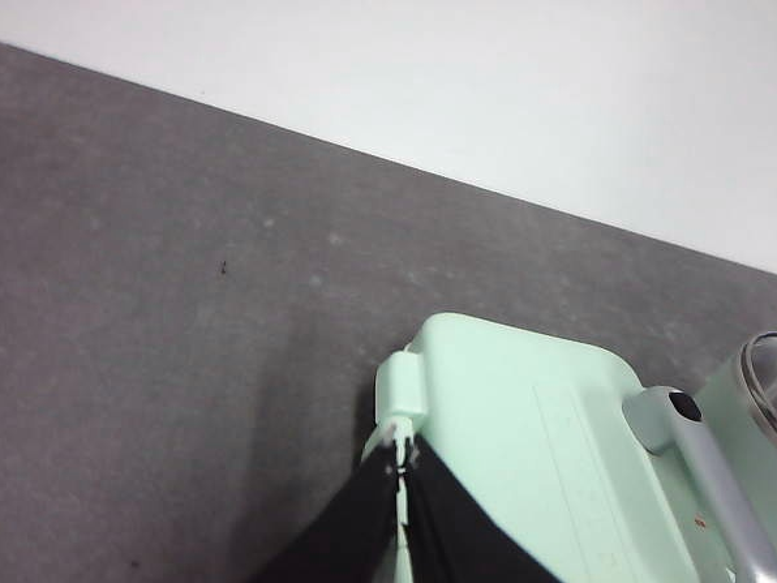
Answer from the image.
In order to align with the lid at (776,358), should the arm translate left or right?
Right.
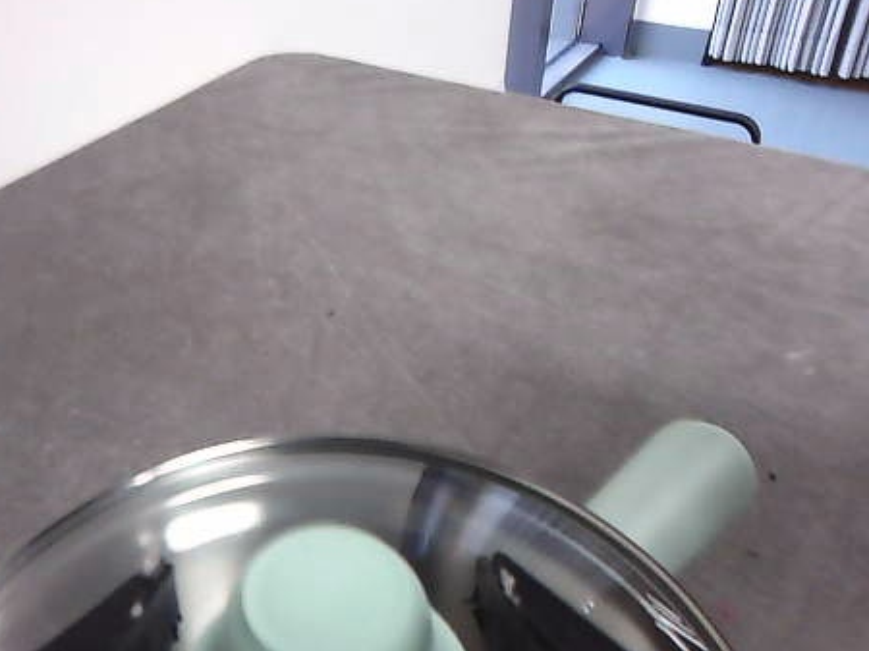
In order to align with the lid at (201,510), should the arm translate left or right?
Left.
